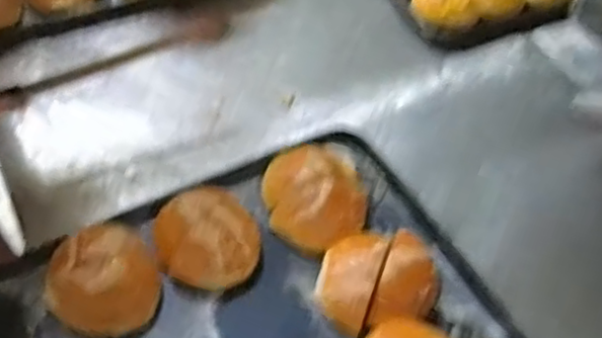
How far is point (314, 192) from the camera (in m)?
0.82
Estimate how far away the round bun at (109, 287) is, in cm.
76.5
